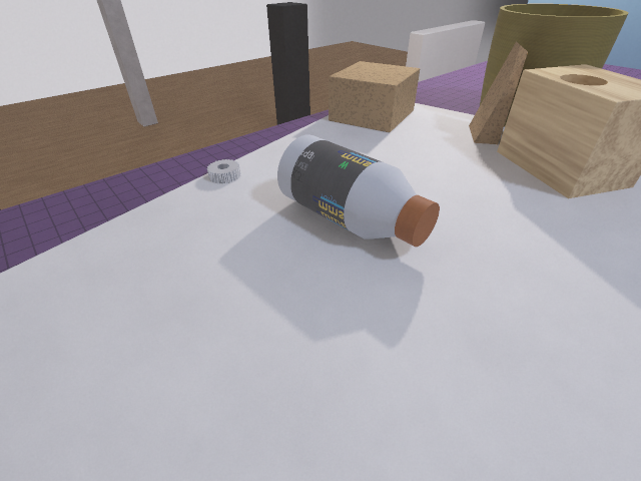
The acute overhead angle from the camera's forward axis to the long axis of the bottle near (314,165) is 45 deg.
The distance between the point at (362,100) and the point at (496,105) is 0.137 metres.
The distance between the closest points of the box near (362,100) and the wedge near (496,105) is 0.072 metres.
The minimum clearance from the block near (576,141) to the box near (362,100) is 0.112 metres.
